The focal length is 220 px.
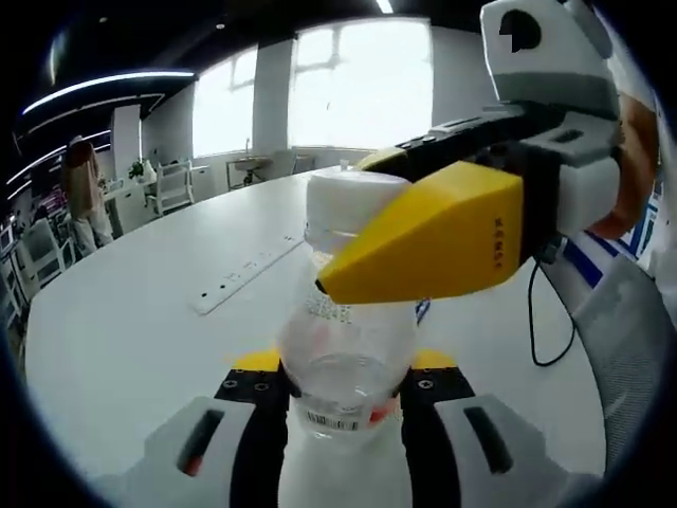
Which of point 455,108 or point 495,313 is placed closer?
point 495,313

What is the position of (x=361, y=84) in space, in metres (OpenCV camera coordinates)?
(0.190, -1.904, 2.018)

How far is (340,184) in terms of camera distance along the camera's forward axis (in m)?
0.05

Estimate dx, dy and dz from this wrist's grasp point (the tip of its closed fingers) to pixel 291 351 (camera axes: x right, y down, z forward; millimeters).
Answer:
(-19, -10, -44)

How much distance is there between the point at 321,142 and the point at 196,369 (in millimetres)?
2764

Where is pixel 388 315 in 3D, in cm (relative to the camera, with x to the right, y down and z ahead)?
(1.5, 2.2, 7.2)

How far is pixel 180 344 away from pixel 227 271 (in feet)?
0.55

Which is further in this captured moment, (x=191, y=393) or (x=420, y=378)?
(x=191, y=393)

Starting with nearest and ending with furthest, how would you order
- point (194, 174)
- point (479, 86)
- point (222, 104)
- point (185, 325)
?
point (185, 325), point (479, 86), point (194, 174), point (222, 104)

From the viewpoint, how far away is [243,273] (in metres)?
0.34

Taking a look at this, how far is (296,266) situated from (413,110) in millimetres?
2349

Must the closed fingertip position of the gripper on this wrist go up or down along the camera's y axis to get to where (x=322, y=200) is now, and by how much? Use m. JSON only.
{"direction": "up", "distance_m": 0.063}

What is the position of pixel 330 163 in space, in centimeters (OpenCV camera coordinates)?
(-16.8, -104.8, 252.3)

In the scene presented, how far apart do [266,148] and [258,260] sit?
2.90 m

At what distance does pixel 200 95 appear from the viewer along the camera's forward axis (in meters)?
2.79

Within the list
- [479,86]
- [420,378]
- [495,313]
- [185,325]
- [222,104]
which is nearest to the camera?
[420,378]

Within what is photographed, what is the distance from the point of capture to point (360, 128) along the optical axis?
7.462ft

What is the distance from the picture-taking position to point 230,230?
0.51m

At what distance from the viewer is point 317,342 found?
0.246 ft

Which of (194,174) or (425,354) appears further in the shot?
(194,174)

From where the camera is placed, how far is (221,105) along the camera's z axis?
9.005 ft

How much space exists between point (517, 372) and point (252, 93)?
375.7 centimetres

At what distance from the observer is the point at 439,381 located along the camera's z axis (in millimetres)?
72

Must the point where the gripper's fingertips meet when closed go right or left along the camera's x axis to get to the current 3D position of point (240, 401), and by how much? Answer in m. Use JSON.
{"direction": "left", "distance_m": 0.035}

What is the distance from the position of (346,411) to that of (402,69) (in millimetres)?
2740

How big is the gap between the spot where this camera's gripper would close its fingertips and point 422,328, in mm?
171

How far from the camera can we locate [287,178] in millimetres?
1232
